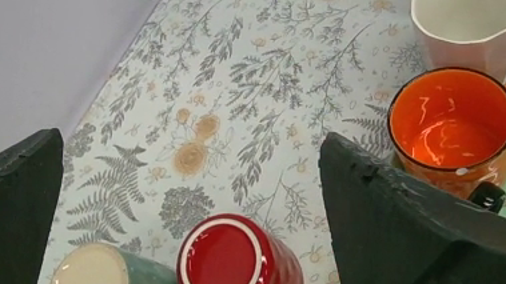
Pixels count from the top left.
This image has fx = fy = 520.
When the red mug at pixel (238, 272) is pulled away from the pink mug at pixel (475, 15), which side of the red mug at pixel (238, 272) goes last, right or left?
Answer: Right.
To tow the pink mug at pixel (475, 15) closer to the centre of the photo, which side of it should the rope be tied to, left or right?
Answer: Left.
